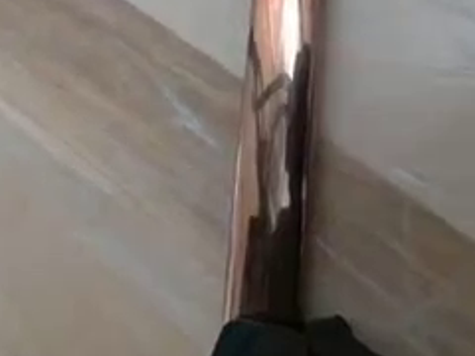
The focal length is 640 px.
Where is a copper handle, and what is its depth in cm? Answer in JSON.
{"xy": [274, 281], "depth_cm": 9.7}
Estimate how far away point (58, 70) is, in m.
0.10
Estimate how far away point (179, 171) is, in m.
0.10
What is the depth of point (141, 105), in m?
0.10
